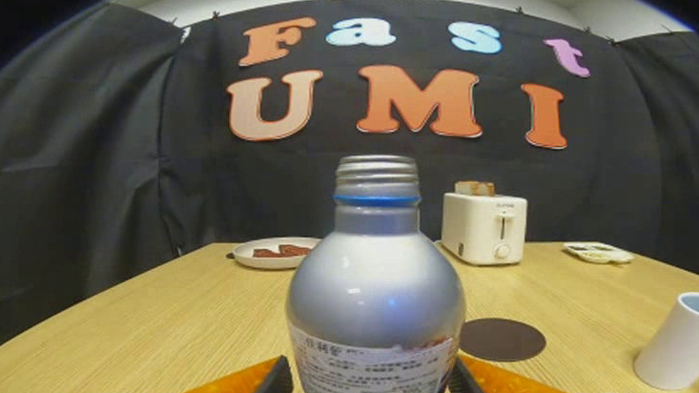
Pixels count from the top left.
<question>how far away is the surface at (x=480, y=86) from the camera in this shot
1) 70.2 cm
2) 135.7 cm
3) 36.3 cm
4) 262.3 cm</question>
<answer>1</answer>
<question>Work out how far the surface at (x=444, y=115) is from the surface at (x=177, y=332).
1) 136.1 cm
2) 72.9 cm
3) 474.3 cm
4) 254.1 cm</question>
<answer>2</answer>
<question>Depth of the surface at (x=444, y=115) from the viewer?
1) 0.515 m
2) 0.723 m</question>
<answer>2</answer>
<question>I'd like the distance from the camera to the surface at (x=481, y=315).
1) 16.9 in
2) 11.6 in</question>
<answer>2</answer>
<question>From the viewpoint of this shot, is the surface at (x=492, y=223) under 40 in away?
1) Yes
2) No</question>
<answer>1</answer>
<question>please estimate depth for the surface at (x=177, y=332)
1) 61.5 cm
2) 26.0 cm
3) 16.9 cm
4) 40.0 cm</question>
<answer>2</answer>
